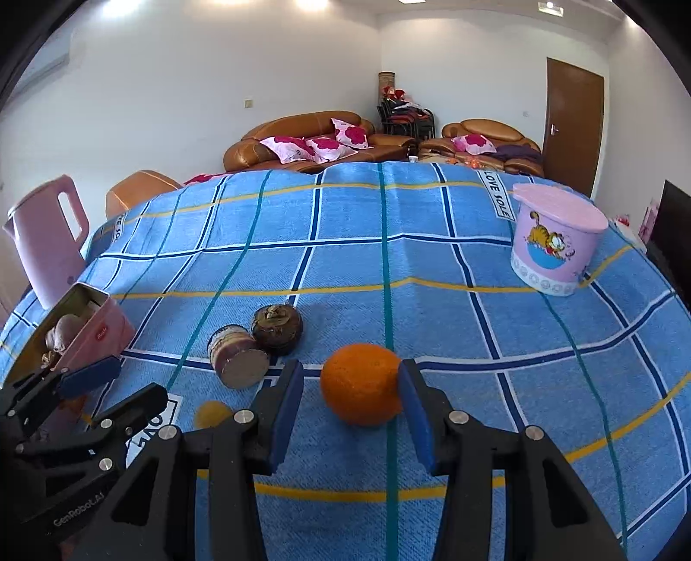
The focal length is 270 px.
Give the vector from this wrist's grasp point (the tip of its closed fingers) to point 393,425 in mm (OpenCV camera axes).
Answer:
(23, 33, 1)

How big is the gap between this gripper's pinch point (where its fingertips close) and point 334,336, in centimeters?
5.7

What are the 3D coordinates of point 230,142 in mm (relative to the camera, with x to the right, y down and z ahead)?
(-1134, -1497, 2060)

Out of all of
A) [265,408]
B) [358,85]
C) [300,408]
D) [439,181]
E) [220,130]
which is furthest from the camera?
[358,85]

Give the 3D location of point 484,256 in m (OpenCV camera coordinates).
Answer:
(0.141, -0.042, 0.247)

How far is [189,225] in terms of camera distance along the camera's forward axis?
12.46 inches

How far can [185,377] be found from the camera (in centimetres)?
16.2

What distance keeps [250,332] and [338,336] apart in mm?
69

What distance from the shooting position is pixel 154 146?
4.887ft

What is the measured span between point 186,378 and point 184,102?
8.383 ft

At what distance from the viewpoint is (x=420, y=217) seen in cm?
28.5

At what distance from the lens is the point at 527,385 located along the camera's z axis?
0.137m

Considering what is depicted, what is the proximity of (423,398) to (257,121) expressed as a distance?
292.8 centimetres

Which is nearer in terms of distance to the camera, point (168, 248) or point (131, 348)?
point (131, 348)

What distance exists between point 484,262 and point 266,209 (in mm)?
258

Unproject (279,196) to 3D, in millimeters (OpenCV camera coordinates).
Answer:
(-86, -127, 307)

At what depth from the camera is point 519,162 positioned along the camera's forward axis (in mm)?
2217

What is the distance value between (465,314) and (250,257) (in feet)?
0.726

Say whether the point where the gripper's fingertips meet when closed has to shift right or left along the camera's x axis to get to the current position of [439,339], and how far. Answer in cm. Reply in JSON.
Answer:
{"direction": "right", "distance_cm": 6.1}

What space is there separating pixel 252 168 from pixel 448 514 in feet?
7.759

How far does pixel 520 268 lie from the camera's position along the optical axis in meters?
0.219

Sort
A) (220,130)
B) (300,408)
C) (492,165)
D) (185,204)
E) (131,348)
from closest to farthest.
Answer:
(300,408) → (131,348) → (185,204) → (220,130) → (492,165)

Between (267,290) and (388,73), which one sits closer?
(267,290)

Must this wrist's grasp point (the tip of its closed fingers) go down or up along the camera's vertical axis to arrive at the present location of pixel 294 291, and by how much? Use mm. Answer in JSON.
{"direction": "up", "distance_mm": 42}

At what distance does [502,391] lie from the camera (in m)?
0.137

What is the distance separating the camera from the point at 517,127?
99.54 inches
